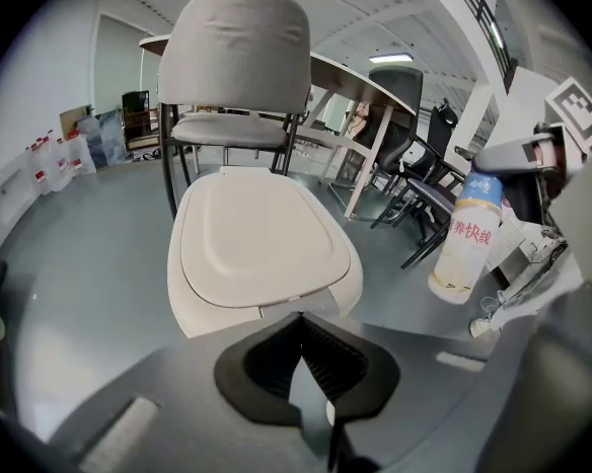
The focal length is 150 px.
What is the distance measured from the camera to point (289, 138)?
20.75 inches

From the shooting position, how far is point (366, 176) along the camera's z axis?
33.66 inches

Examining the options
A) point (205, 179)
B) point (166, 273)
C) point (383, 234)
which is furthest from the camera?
point (383, 234)

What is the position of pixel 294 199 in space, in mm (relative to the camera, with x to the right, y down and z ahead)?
(-3, -59, 235)

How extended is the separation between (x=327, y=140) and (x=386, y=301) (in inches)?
37.54

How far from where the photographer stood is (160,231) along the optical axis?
59.7 centimetres

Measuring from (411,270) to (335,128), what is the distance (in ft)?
24.717

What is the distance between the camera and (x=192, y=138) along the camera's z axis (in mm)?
377

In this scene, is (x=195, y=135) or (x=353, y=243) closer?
(x=195, y=135)

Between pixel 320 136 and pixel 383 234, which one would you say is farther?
pixel 383 234

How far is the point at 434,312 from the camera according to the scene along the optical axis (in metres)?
0.621

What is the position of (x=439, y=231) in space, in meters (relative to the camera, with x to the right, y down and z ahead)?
(0.704, -0.027, 0.587)

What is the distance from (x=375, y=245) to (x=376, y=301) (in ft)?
1.316

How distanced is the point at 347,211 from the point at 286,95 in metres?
0.823

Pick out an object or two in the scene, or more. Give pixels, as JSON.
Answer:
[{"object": "chair", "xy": [238, 74]}, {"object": "lid", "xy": [255, 240]}]

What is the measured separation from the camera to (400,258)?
2.876 feet

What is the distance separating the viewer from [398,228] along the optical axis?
1168 mm

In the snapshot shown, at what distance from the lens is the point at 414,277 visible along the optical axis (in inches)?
30.77
